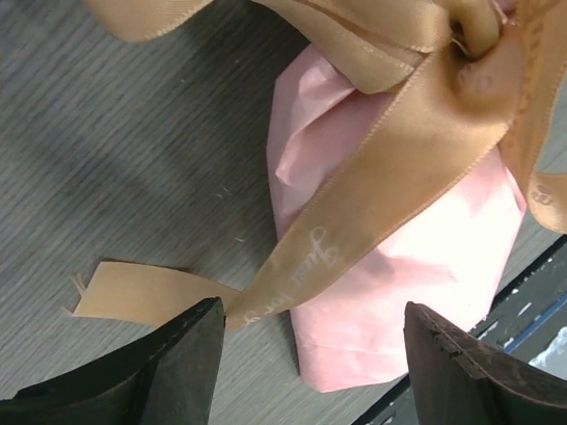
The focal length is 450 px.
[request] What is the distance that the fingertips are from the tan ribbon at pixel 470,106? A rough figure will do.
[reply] 8 cm
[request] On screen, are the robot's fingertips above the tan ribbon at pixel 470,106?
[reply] no
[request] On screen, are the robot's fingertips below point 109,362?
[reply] no
